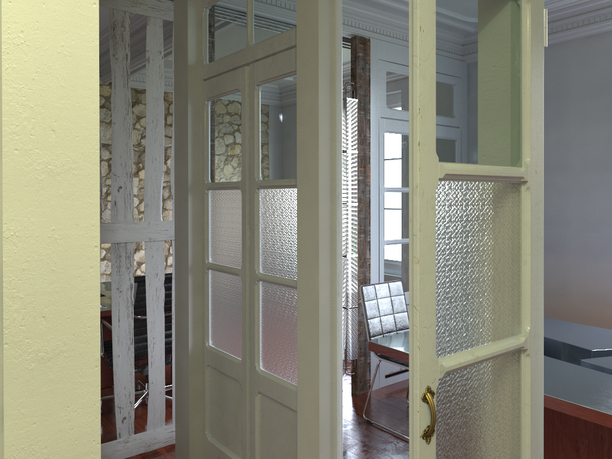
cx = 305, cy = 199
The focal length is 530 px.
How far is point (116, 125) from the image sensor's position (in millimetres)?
3040

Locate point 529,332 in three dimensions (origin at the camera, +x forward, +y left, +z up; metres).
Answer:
(1.36, -0.58, -0.34)

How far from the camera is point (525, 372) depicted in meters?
1.37

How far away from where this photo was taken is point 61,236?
1.95 ft

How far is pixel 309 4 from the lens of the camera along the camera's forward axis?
79.5 inches

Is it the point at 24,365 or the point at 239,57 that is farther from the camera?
the point at 239,57

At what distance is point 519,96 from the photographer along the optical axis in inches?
53.5

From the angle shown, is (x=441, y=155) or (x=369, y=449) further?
(x=369, y=449)

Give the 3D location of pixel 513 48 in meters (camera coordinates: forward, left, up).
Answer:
(1.34, -0.53, 0.38)

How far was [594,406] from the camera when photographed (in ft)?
7.26

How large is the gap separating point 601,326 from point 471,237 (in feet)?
11.4

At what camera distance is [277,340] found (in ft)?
7.78

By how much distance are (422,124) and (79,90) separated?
2.32 ft

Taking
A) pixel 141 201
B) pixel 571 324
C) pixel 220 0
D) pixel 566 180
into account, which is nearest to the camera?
pixel 220 0

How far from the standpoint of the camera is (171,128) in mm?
6280

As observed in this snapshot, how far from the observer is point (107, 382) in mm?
4274

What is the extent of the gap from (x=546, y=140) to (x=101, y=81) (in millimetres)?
4496

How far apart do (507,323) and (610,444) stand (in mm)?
1787

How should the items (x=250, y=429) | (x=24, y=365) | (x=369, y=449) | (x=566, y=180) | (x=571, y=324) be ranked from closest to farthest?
(x=24, y=365) → (x=250, y=429) → (x=369, y=449) → (x=571, y=324) → (x=566, y=180)

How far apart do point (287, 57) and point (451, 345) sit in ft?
4.89

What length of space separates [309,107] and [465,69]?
0.88 metres

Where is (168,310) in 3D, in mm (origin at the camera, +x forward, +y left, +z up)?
(3655, 947, -764)

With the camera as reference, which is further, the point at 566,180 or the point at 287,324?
the point at 566,180
